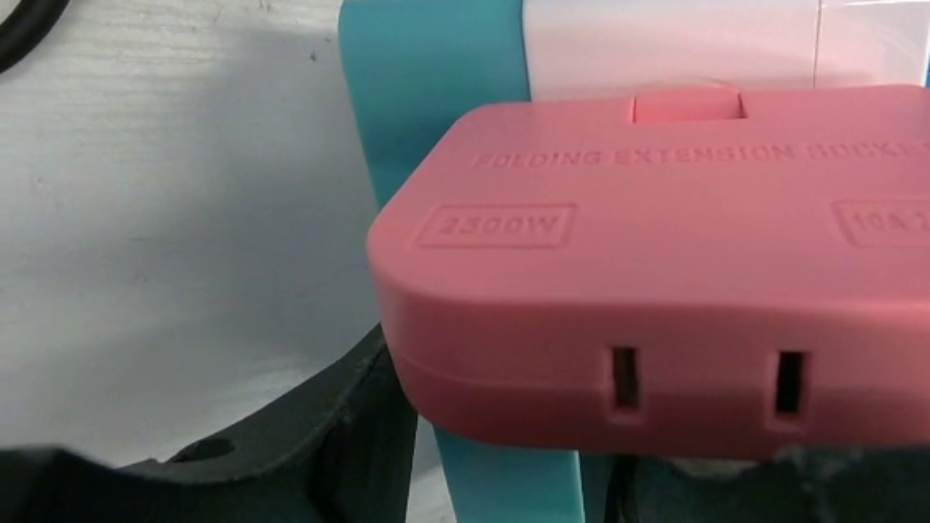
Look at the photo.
Which direction, left or right as seen in the image, should the teal socket block at column 432, row 50 be nudged to get it farther from the pink folding extension socket at column 710, row 272?
Options: right | left
left
Looking at a see-through print of this image from behind, is the white adapter at column 819, row 9 to the right or left of the teal socket block at column 432, row 50?
Options: right | left
left
If you read the photo like a line of Hebrew text, does the pink folding extension socket at column 710, row 272 come after or before the middle?
Options: before | after
before
Suppose a cable pulls the pink folding extension socket at column 710, row 272 and the teal socket block at column 432, row 50 toward the lens at the same speed. Does the pink folding extension socket at column 710, row 272 arrive first?
Options: yes | no
yes
If I pad the canvas so the white adapter at column 819, row 9 ends up centred, which side needs the extra padding, right or left?
Options: left | right
right
If the gripper always grabs whichever remaining object is closest to the camera, would it grab the teal socket block at column 432, row 50 earlier than the pink folding extension socket at column 710, row 272?
Options: yes | no
no
